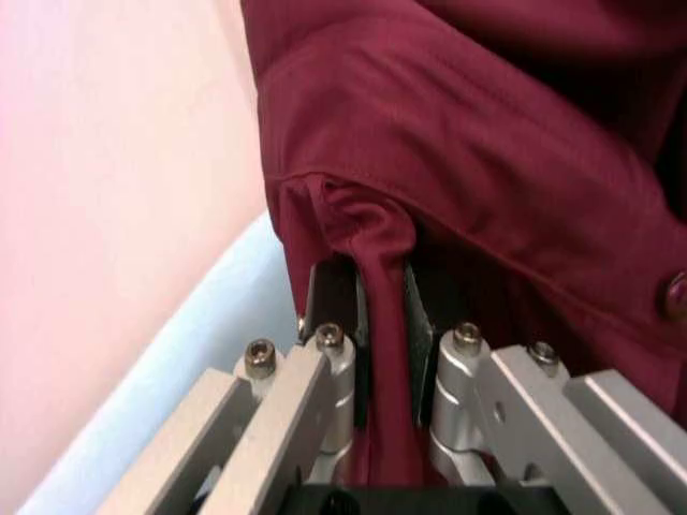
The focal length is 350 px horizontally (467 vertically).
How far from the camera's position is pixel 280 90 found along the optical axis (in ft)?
0.456

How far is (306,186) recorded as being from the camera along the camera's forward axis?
0.432ft

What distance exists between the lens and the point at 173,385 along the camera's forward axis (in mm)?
451

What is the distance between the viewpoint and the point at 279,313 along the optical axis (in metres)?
0.561

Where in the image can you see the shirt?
(483,161)

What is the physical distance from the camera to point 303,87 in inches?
5.00

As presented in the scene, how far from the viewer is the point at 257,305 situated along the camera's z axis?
0.534m

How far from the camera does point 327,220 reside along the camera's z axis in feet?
0.405
